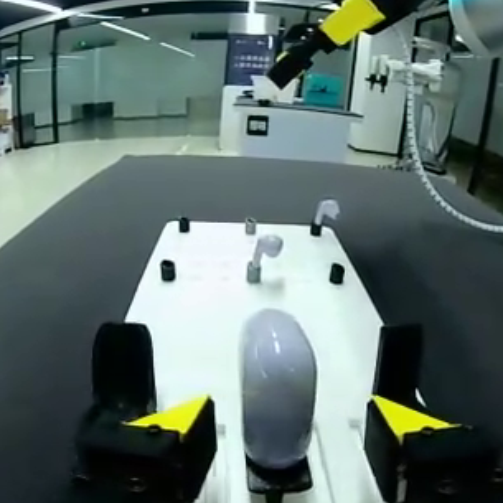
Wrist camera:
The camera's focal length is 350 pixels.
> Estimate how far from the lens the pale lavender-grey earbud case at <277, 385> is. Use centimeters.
8.9
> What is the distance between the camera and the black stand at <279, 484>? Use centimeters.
9.5
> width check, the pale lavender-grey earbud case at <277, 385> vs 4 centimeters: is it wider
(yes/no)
No.
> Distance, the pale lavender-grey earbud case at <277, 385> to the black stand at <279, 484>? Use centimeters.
3.8
